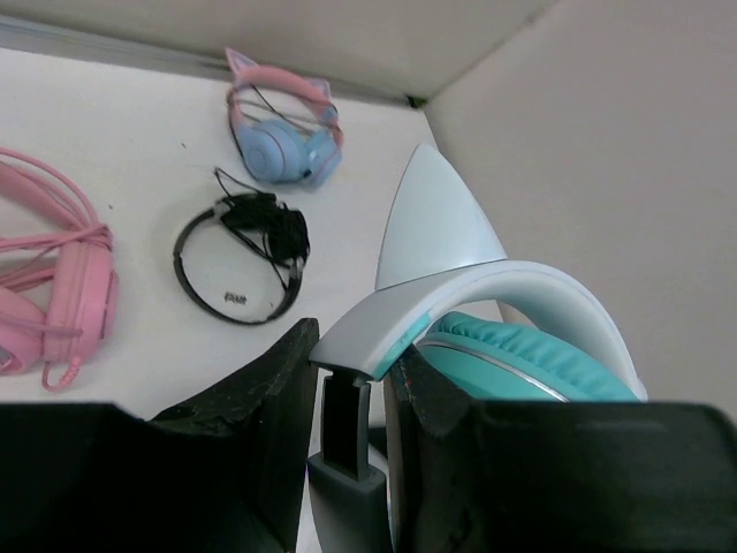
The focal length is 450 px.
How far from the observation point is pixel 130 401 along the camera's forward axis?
0.441m

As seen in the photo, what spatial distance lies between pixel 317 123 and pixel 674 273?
2.006ft

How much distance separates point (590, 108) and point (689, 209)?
8.97 inches

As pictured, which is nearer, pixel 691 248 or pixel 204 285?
pixel 204 285

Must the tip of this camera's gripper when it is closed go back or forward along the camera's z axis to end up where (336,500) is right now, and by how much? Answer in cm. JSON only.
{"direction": "back", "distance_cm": 3.6}

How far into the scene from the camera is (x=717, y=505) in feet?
0.096

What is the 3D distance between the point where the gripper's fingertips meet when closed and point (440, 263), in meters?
0.042

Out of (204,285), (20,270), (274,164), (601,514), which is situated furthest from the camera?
(274,164)

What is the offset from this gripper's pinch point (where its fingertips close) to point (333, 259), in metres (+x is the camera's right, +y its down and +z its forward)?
(-0.046, -0.047, 0.521)

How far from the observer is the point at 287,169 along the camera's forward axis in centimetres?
58.8

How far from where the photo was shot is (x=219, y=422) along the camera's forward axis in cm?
7.0

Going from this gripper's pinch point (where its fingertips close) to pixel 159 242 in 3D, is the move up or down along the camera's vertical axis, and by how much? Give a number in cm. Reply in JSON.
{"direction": "up", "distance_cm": 6.0}

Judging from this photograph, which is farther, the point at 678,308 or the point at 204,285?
the point at 678,308

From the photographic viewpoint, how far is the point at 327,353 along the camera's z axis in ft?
0.404

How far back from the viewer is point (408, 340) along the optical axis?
111 millimetres

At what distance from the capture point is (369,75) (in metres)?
0.838

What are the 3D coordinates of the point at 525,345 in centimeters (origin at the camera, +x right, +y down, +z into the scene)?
(4.7, 1.9, 13.4)

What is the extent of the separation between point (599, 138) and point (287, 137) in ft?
1.729

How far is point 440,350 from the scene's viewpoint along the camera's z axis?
0.144 m

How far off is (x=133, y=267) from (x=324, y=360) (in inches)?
17.03

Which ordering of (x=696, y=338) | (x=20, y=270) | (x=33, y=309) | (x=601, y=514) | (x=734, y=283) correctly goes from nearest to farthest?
(x=601, y=514)
(x=33, y=309)
(x=20, y=270)
(x=734, y=283)
(x=696, y=338)

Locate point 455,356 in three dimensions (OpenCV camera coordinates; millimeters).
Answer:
(27, 24, 140)

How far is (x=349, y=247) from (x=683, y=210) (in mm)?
516

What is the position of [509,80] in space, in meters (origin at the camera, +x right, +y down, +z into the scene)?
(0.268, -0.381, 0.853)

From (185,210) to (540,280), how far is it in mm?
494

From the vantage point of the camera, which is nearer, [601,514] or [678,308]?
[601,514]

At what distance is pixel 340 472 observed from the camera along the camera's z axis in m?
0.116
